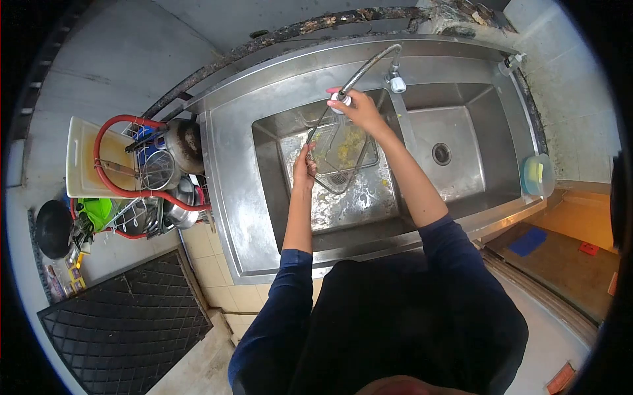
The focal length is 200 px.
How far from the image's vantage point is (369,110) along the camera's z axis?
0.363 meters

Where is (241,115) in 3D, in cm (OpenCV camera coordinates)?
(-28.2, -32.7, 66.9)

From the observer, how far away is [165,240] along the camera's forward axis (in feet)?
4.724

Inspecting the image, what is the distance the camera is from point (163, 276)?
1210mm

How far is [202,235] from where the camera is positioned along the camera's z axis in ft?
5.672

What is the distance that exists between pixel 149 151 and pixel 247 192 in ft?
1.395

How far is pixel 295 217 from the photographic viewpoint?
0.510m

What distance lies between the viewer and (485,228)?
549 millimetres

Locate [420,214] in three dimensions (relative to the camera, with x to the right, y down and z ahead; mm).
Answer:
(199, 21, 351)

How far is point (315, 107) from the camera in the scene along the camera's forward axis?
86.5 centimetres

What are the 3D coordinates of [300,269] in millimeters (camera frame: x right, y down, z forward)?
(-36, 145, 427)

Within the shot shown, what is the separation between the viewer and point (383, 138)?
0.356 meters

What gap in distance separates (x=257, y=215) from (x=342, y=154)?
46.7 centimetres

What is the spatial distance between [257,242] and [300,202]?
28.4 centimetres

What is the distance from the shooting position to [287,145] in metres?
0.948

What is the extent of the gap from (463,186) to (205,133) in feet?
4.020

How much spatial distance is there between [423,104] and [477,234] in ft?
2.198

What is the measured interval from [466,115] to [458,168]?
0.305 metres
